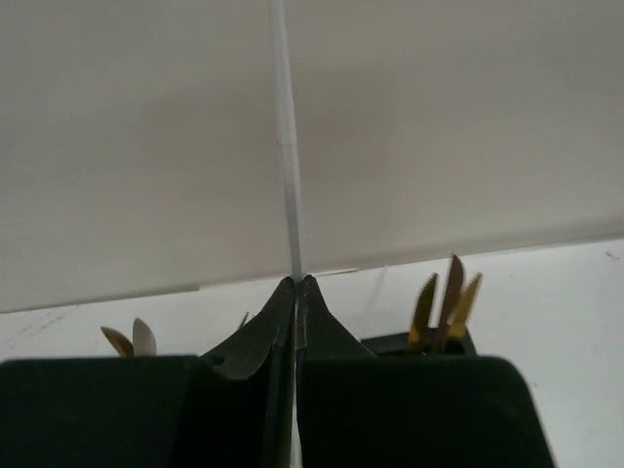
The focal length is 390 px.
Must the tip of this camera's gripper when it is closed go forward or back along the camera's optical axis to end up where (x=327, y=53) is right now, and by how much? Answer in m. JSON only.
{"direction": "forward", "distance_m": 0.150}

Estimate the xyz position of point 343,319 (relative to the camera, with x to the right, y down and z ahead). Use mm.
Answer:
(38, 105, 491)

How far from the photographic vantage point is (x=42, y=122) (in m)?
0.33

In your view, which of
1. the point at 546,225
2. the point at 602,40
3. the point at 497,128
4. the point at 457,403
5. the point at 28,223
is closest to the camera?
the point at 457,403

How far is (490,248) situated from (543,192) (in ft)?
0.36

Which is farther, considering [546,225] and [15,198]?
[546,225]

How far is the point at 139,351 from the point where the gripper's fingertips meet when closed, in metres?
0.21

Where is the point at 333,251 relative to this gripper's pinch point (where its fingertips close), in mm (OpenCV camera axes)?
(32, 0, 359)

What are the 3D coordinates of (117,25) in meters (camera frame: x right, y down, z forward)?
(-0.139, -0.149, 0.270)

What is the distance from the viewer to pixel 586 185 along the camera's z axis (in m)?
0.45

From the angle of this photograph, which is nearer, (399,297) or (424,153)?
(424,153)

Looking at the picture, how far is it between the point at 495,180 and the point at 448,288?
0.19m

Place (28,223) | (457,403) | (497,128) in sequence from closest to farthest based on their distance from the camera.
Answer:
(457,403) → (497,128) → (28,223)

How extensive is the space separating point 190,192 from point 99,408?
1.296ft

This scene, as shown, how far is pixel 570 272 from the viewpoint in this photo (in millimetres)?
486

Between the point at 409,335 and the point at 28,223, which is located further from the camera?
the point at 28,223

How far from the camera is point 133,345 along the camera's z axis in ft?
0.99

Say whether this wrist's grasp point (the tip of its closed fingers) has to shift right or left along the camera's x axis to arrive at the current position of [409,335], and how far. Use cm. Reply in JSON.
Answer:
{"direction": "right", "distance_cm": 8.6}

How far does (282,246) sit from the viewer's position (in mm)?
492

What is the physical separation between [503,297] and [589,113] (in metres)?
0.23

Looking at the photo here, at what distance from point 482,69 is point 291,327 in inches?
12.36

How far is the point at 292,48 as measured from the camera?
293mm

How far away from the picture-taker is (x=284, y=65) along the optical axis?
0.992 feet

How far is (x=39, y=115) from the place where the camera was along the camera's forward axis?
0.32 metres

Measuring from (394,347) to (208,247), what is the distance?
26.6 cm

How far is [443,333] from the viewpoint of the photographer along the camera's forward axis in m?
0.32

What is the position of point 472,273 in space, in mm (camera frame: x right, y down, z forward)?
(208, 48, 505)
